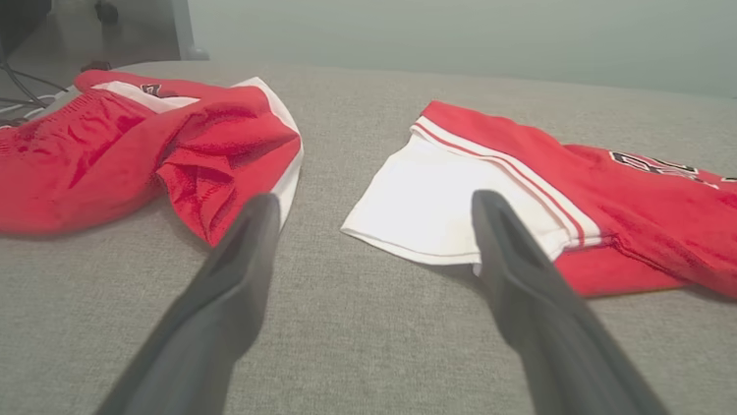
Is the spot at pixel column 674, row 367 nearer to the point the photo was taken from than the spot at pixel column 143, row 405? Yes or no? no
Which of these two is further from the camera: the spot at pixel column 483, row 238, the spot at pixel column 341, row 324? the spot at pixel column 341, row 324
Tell me the distance from the viewpoint to the spot at pixel column 105, row 195. approx. 28.8 centimeters
Calculate the distance from the spot at pixel column 326, row 320 to the spot at pixel column 341, row 324. approx. 0.8 centimeters
